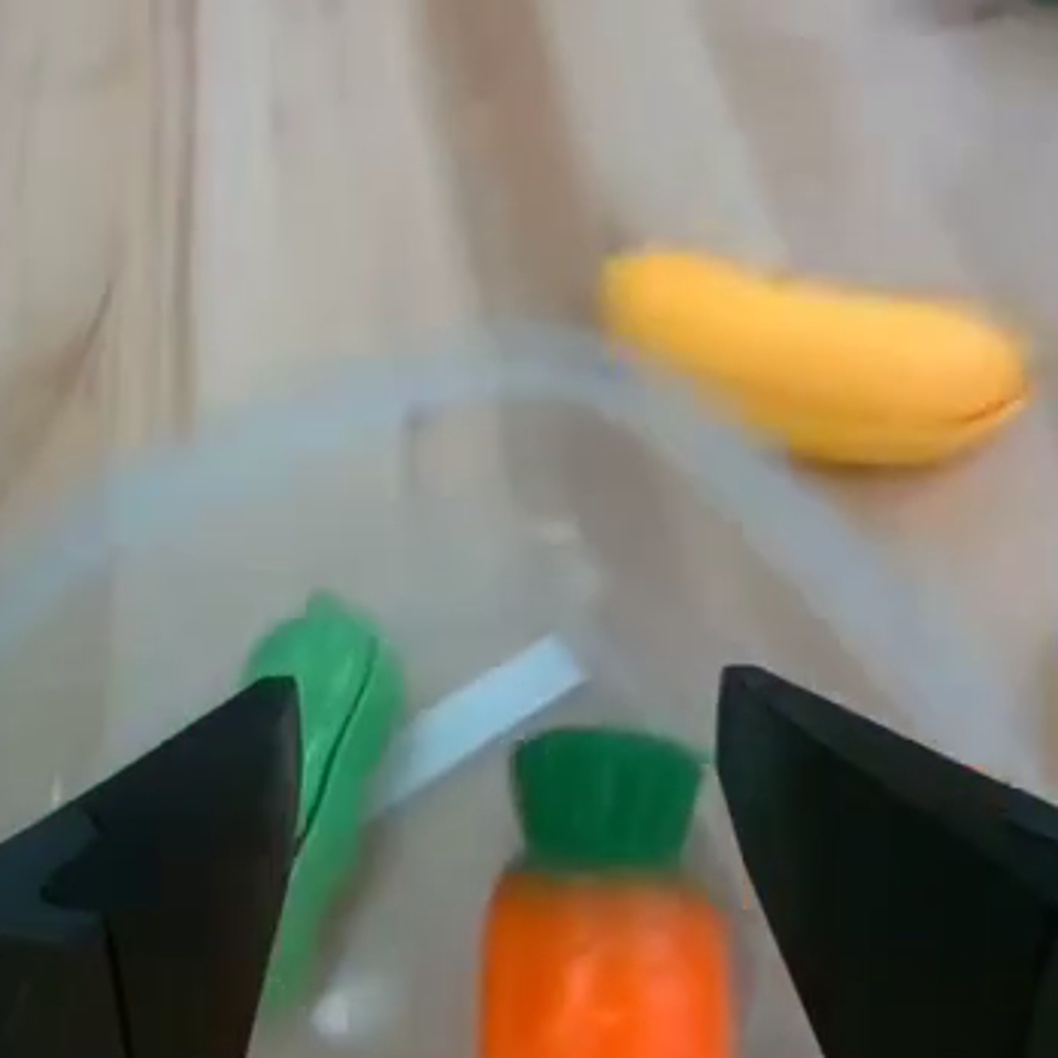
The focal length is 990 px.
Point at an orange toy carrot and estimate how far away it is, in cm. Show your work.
Pixel: (607, 989)
Opposite edges: (492, 903), (710, 903)
Apparent size = 710 - 492 = 218 px
Physical size ≈ 3.5 cm
Distance from the camera = focal length * physical size / apparent size = 990 * 3.5 / 218 = 15.9 cm
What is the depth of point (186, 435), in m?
0.250
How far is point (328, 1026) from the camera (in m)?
0.179
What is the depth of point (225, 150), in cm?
29.9
